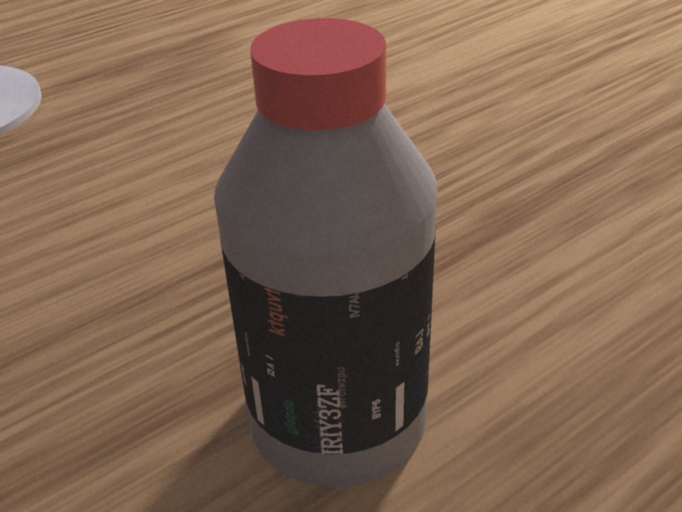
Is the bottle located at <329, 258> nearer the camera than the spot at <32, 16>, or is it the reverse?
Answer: bottle located at <329, 258>
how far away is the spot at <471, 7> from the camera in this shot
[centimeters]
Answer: 50.9
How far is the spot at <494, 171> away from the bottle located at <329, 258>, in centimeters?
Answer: 19.6
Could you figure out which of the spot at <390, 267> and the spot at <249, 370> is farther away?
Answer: spot at <249, 370>
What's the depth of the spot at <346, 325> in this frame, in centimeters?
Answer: 19.4
